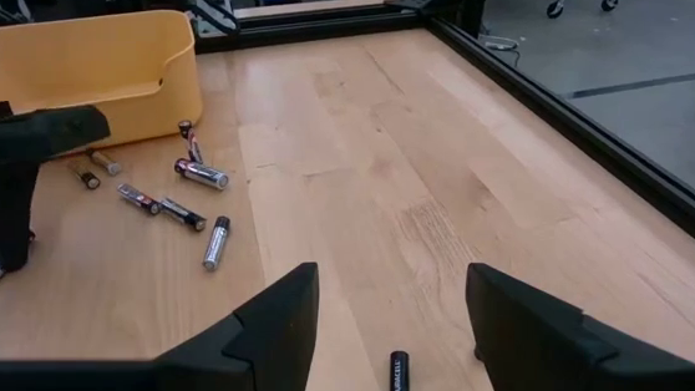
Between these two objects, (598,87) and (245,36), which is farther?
(598,87)

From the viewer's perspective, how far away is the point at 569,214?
31.2cm

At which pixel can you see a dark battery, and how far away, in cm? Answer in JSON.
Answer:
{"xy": [397, 386], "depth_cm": 20.5}

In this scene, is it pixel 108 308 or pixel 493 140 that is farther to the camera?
pixel 493 140

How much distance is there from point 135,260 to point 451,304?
21.7cm

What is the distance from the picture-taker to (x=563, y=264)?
0.27 m

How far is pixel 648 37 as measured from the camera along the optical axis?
9.890 feet

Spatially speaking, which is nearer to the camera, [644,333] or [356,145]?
[644,333]

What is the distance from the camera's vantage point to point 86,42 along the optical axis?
1.394ft

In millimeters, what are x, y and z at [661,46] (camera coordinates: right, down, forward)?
(2282, -1080, 2875)

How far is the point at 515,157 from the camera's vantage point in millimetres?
374

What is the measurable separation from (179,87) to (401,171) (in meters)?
0.21

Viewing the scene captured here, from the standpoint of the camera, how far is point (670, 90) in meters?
2.33

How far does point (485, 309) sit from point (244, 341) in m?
0.06

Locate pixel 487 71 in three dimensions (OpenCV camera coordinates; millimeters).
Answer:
(176, -155, 506)

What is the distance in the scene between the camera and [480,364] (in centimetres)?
21.8

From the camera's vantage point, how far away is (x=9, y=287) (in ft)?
0.88

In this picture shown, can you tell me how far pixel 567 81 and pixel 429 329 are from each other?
8.797 ft
